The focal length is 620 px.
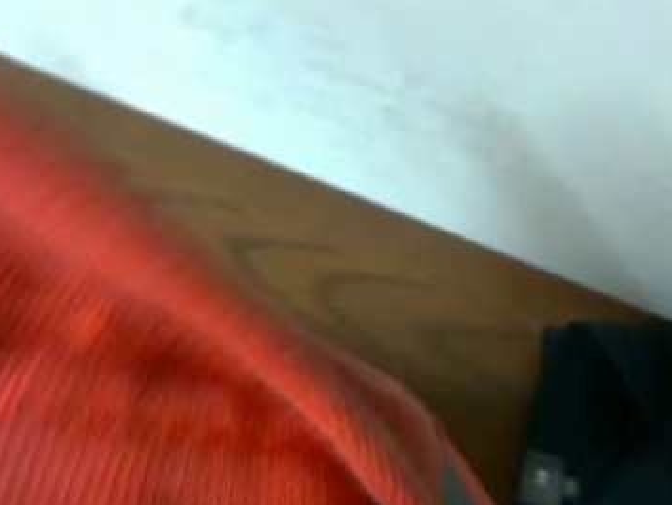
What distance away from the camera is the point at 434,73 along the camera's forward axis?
17.72 inches

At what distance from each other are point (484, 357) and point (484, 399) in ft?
0.122

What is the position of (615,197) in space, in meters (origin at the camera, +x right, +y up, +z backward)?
(0.210, 0.042, -0.445)

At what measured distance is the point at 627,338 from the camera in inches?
16.56

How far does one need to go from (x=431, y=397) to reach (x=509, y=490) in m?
0.092

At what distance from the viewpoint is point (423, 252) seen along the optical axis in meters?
0.567

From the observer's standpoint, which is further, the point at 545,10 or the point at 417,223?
the point at 417,223

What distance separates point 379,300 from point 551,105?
21.8 centimetres

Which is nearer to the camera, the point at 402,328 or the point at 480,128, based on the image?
the point at 480,128

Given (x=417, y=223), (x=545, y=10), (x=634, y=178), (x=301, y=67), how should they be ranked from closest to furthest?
(x=545, y=10) < (x=634, y=178) < (x=301, y=67) < (x=417, y=223)

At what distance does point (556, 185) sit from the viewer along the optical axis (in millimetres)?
468

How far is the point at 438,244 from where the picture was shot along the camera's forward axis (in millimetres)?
571

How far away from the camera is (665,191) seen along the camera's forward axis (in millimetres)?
418

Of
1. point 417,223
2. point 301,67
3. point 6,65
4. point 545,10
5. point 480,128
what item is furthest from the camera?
point 6,65

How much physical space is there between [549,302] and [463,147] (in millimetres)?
159

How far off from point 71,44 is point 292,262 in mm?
331

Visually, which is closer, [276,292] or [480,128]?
[480,128]

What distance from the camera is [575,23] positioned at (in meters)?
0.365

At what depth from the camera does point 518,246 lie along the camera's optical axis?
543mm

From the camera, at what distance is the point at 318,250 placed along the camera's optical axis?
0.574 meters

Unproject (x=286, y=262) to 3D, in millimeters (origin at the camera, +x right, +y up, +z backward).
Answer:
(-43, -9, -569)

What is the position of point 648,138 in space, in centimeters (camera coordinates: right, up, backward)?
(20.9, 7.7, -39.5)

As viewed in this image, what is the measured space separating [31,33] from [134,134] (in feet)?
0.502
